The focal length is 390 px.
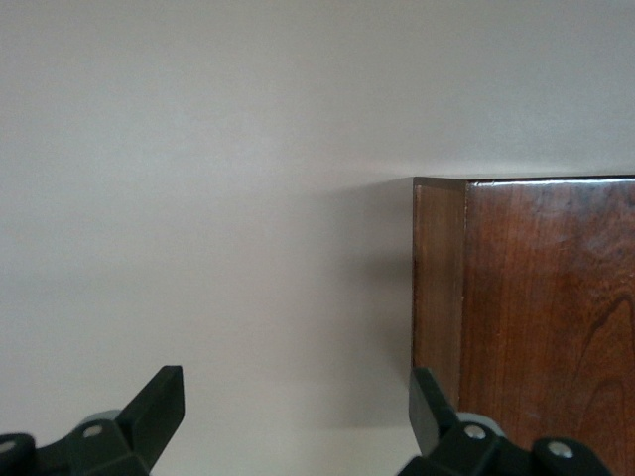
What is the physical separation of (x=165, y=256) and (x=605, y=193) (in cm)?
55.6

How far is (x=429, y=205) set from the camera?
18.99 inches

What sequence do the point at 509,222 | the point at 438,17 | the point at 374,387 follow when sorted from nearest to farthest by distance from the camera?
the point at 509,222 → the point at 438,17 → the point at 374,387

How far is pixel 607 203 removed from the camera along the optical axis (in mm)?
356

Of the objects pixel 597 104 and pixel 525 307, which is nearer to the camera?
pixel 525 307

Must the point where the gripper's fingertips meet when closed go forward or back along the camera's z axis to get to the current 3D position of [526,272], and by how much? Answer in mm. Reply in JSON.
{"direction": "forward", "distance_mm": 204}

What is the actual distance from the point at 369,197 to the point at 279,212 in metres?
0.135

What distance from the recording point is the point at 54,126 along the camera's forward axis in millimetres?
552

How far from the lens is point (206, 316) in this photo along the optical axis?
60.0 cm

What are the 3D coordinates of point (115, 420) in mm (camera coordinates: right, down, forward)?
(-63, 55, 117)

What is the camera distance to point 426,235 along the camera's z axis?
1.645ft

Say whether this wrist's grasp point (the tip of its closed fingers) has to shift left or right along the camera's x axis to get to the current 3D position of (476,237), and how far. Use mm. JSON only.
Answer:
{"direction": "right", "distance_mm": 158}

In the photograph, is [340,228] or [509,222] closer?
[509,222]

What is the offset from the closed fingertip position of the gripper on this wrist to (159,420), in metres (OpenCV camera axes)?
(-0.044, -0.002, -0.036)

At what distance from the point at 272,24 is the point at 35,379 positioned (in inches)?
26.11

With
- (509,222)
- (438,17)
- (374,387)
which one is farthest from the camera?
(374,387)

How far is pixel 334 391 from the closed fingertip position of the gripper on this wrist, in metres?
0.491

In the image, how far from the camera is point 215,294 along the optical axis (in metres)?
0.594

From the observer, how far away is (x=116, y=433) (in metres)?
0.108

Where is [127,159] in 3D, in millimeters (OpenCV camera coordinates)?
(-283, -122, 560)

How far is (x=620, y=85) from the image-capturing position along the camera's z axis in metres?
0.539

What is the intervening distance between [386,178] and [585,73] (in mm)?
313

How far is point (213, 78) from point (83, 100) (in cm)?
19.1

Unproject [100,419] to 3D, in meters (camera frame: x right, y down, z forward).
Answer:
(-0.070, 0.056, 0.121)

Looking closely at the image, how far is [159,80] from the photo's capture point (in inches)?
21.29

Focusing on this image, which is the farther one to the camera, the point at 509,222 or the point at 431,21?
the point at 431,21

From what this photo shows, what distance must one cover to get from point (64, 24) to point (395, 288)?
602 millimetres
